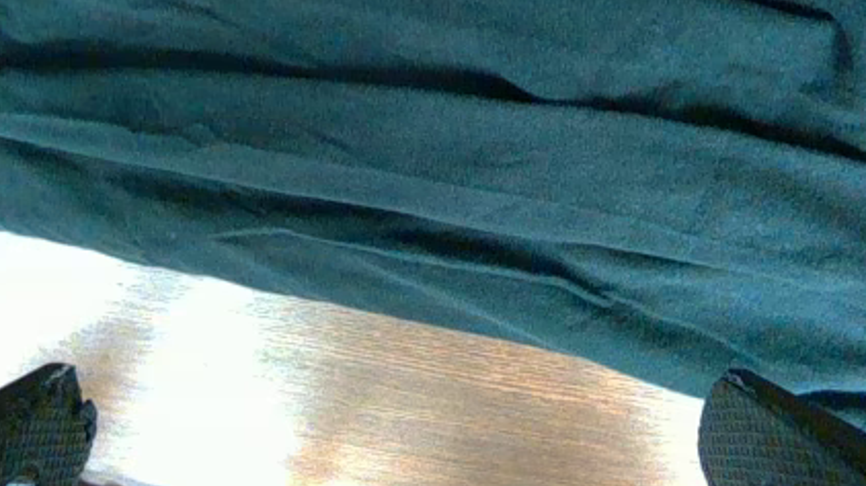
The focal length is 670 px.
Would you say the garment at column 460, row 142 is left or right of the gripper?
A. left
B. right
B

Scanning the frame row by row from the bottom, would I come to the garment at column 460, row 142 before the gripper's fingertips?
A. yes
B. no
B

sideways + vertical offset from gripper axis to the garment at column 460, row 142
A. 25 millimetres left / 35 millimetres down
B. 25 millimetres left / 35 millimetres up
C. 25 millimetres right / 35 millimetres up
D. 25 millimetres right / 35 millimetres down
D

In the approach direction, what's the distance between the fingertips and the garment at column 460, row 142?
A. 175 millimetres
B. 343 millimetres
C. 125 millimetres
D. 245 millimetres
A

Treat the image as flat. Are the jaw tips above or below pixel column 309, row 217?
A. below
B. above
A

